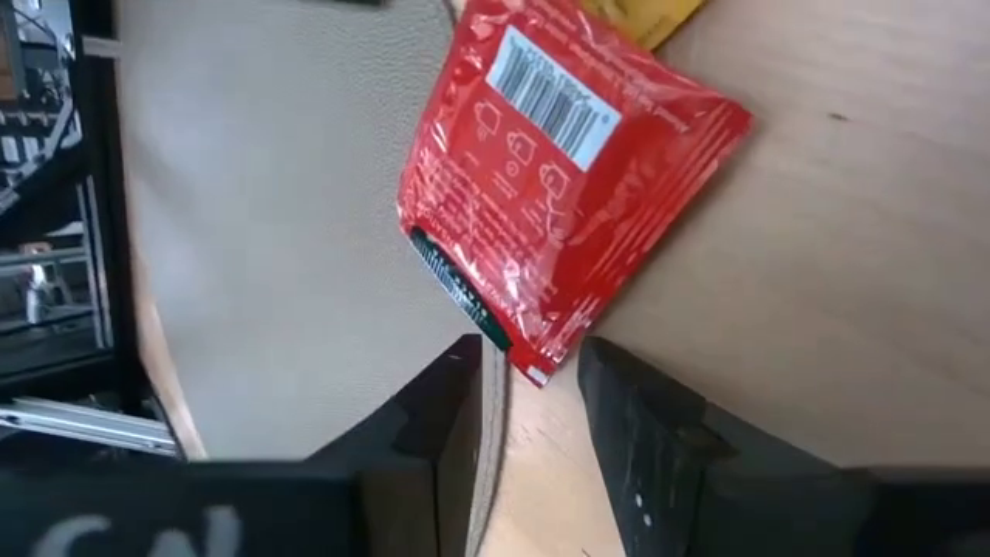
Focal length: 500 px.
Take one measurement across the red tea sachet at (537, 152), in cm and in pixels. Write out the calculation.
Real span ≈ 6.2 cm
Opposite edges: (437, 277), (627, 42)
Span in the image = √((627 − 437)² + (277 − 42)²) = 302 px
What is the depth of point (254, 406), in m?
0.257
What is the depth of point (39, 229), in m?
0.391
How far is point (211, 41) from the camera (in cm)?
20.9
